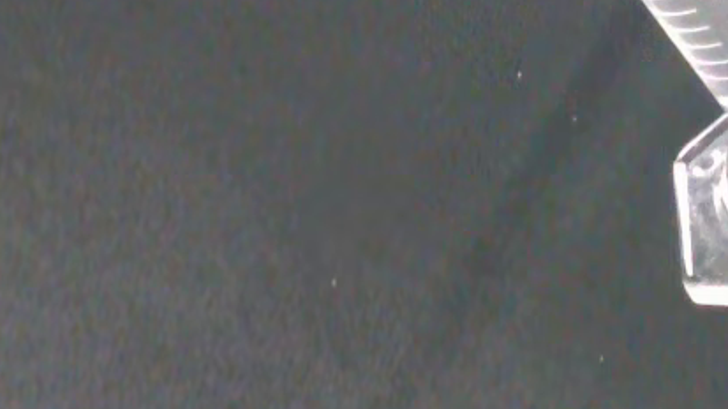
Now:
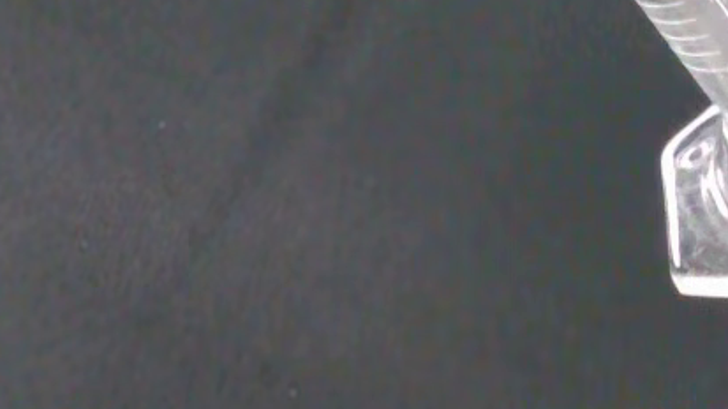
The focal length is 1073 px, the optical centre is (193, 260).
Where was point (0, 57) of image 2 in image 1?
[151, 207]
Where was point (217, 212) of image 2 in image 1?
[402, 388]
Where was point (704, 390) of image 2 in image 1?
out of view
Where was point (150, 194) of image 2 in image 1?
[320, 365]
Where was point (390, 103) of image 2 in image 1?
[617, 260]
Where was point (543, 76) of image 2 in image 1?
out of view
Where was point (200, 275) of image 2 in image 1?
out of view
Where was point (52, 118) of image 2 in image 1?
[206, 275]
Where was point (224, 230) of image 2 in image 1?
out of view
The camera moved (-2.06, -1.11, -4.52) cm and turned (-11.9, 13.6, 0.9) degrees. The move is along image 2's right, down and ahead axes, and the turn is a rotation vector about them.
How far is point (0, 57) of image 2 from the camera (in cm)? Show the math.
Match in image 1: (151, 207)
Lens distortion: small
Corrected for the turn = (151, 207) rotated by (11.9, -13.6, -0.9) degrees = (-121, -27)
Parallax in x = -121 - 0 = -121 px
Pixels from centre = -121 - 193 = -314 px
Depth = (focal length × move right - pixels from centre × move ahead) / parallax = (1073 × (-2.06) - (-314) × (-4.52)) / (-121) = (-2210.38 - 1419.28) / (-121) = -3629.66 / (-121) = 30.0 cm
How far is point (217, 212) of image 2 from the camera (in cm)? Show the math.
Match in image 1: (402, 388)
Lens distortion: small
Corrected for the turn = (402, 388) rotated by (11.9, -13.6, -0.9) degrees = (144, 162)
Parallax in x = 144 - 217 = -73 px
Pixels from centre = 144 - 193 = -49 px
Depth = (focal length × move right - pixels from centre × move ahead) / parallax = (1073 × (-2.06) - (-49) × (-4.52)) / (-73) = (-2210.38 - 221.48) / (-73) = -2431.86 / (-73) = 33.3 cm
